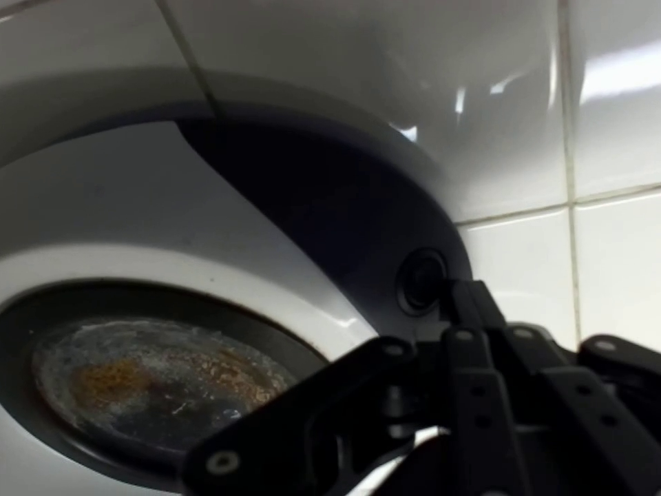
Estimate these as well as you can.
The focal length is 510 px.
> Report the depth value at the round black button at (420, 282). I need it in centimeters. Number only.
16.7
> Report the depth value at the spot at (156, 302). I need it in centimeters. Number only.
15.9
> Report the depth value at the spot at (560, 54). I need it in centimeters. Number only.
14.6
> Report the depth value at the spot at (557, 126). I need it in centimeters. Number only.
16.0
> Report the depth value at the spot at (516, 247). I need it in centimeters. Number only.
19.5
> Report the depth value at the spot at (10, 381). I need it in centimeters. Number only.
19.2
